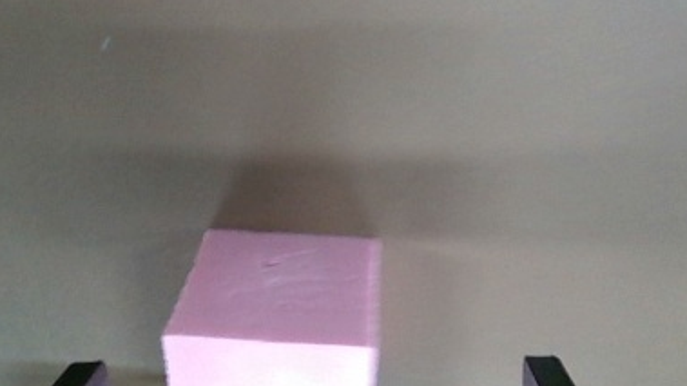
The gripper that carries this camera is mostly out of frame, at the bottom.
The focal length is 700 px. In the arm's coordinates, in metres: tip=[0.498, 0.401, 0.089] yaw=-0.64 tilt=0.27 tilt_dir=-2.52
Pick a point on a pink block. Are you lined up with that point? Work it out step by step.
Pink block: at (272, 330)
Where the gripper would land: (349, 195)
Offset right in the image ~ -0.018 m
Offset up in the image ~ -0.016 m
Image right, in the arm's axes = (cos(yaw), sin(yaw)) = (cos(-0.64), sin(-0.64)) = (0.802, -0.597)
Image up, in the arm's axes = (-sin(yaw), cos(yaw)) = (0.597, 0.802)
Move = offset right * image right + offset up * image up = -0.018 * (0.802, -0.597) + (-0.016) * (0.597, 0.802) = (-0.024, -0.002) m
Target = tip + move = (0.498, 0.401) + (-0.024, -0.002) = (0.474, 0.399) m
Distance to move = sqrt((-0.024)**2 + (-0.002)**2) = 0.024 m
Lined up (within 0.02 m)? 0.024 >= 0.02, so no
